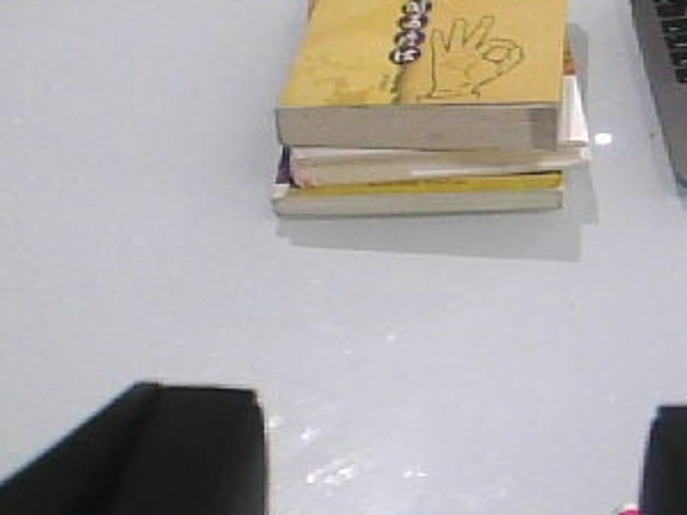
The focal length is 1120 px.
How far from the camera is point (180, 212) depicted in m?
0.620

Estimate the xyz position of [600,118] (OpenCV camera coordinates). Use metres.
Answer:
(0.149, -0.081, 0.641)

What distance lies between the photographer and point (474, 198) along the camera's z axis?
1.925 ft

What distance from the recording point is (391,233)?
23.13 inches

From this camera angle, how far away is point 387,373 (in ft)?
1.694

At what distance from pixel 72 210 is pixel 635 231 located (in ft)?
0.992

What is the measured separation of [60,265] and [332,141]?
0.500ft

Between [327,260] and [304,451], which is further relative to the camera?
[327,260]

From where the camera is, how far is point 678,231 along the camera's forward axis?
1.846ft

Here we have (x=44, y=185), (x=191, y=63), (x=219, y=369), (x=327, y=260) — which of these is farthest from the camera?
(x=191, y=63)

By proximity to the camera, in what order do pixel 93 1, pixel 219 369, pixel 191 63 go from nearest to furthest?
pixel 219 369
pixel 191 63
pixel 93 1

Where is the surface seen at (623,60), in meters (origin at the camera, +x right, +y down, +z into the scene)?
(0.173, -0.122, 0.680)

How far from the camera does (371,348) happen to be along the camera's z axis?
52.9 cm

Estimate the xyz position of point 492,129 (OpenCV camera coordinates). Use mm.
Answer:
(75, -64, 559)

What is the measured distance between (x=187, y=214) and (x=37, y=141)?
0.123m

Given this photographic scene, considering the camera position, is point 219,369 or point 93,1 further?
point 93,1

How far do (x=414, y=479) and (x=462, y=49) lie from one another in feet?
0.770

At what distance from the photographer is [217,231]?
1.985 ft

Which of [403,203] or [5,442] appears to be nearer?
[5,442]

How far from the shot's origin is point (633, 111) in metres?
0.642

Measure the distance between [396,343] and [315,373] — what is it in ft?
0.131

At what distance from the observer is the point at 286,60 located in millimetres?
719

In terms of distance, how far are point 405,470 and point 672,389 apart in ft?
0.403
